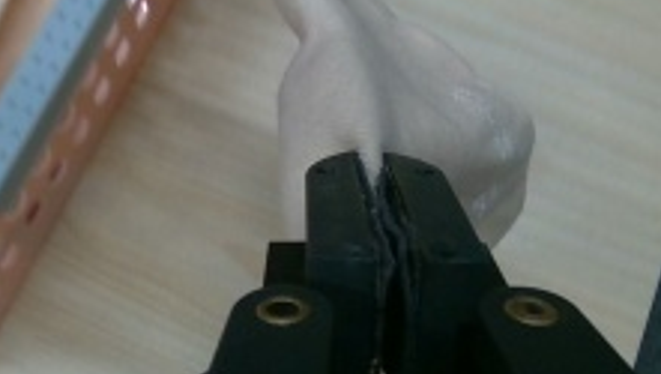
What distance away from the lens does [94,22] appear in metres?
0.154

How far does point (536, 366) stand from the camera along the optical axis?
0.063 meters

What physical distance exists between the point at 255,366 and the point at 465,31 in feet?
0.679

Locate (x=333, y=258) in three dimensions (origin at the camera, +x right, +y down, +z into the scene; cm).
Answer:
(0.0, 0.9, 8.0)

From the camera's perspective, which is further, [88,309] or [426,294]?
[88,309]

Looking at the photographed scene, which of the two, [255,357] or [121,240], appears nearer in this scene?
[255,357]

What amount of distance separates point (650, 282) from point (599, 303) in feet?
0.066

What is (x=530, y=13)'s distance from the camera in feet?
0.820

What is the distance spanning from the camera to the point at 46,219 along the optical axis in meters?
0.215

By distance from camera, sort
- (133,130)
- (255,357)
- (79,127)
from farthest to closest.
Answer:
(133,130), (79,127), (255,357)

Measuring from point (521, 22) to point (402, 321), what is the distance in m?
0.196

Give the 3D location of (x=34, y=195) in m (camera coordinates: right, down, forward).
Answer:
(-0.091, 0.003, 0.196)

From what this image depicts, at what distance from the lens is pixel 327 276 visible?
8.0cm

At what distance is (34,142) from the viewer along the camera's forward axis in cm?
15.1

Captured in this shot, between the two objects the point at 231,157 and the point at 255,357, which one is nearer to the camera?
the point at 255,357

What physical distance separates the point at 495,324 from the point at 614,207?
18.7cm

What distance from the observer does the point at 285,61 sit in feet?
0.792

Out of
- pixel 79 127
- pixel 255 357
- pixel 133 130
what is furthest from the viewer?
pixel 133 130

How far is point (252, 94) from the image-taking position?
23.8 centimetres

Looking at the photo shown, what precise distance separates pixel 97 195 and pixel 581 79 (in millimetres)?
183

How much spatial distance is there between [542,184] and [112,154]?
0.510ft

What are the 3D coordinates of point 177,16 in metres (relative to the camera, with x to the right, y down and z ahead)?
(-0.058, -0.065, 0.242)

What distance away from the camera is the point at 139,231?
0.743 ft
